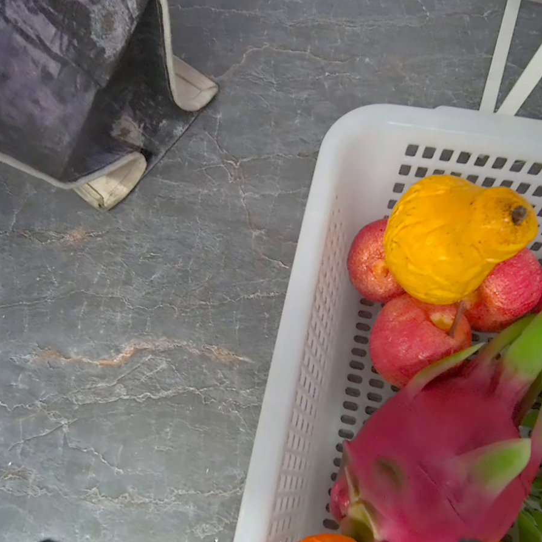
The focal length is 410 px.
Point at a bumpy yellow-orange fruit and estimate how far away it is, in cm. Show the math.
Pixel: (449, 239)
Opposite edges: (412, 185), (490, 272)
Size in the image = √((490 - 412)² + (272 - 185)²) = 117 px
Actual size ≈ 6.2 cm
Depth = focal length × actual size / size in the image = 410 × 6.2 / 117 = 21.7 cm
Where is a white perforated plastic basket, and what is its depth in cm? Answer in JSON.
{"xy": [298, 333], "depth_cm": 21.2}
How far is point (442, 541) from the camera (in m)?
0.195
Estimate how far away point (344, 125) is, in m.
0.241
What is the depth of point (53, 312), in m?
0.338
